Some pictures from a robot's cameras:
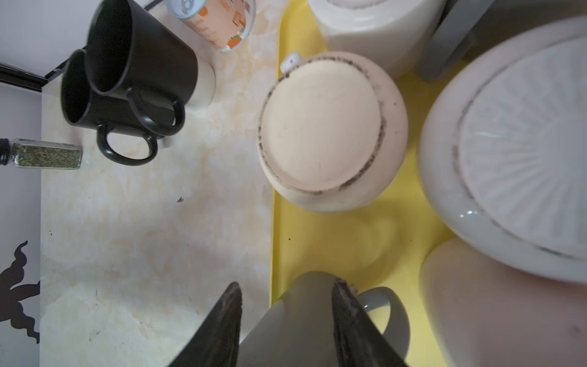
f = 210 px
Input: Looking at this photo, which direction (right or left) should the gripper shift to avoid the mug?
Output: Right.
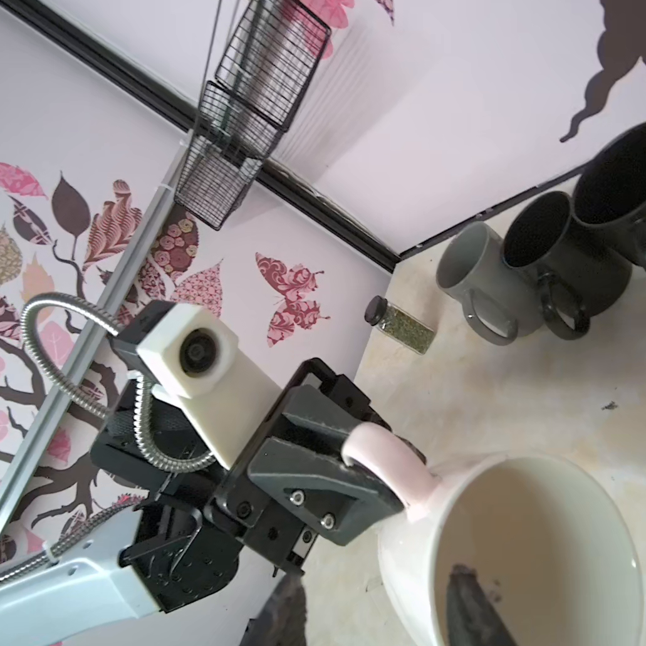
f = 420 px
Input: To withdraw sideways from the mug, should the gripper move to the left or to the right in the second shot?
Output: Left.
